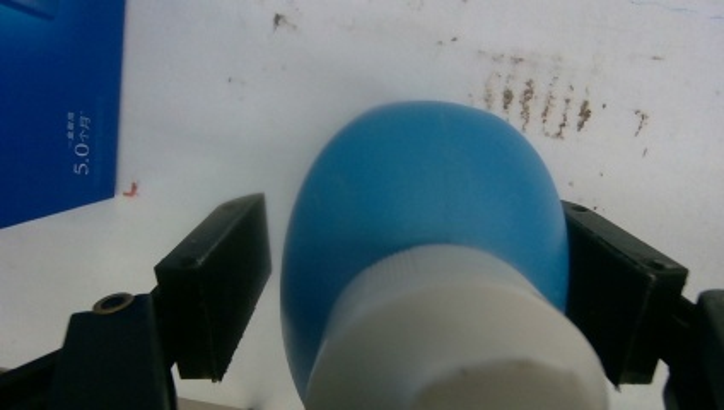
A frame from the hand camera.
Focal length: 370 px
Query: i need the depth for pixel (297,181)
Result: approximately 22.3 cm
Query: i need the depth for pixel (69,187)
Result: approximately 18.9 cm
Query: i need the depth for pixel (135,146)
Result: approximately 21.9 cm
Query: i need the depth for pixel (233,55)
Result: approximately 20.7 cm
